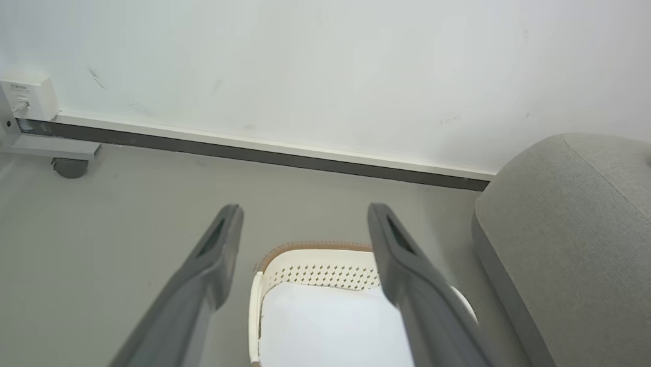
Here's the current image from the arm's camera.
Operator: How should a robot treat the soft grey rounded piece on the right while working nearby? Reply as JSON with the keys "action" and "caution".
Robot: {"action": "leave it in place and move around it", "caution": "avoid scraping or snagging its fabric surface"}
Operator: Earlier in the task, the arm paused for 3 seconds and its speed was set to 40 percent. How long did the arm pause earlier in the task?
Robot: The arm paused for 3 seconds.
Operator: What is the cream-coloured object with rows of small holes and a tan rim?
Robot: It is a basket.
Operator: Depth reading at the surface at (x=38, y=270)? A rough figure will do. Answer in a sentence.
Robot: The distance between the lens and the surface at (x=38, y=270) is 0.48 m.
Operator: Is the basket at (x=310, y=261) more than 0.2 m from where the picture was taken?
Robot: Yes.
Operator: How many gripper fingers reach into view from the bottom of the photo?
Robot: Two gripper fingers reach into view.
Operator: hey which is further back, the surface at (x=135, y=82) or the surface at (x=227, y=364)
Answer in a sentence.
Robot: Between the surface at (x=135, y=82) and the surface at (x=227, y=364), the greater distance from the camera belongs to the surface at (x=135, y=82).
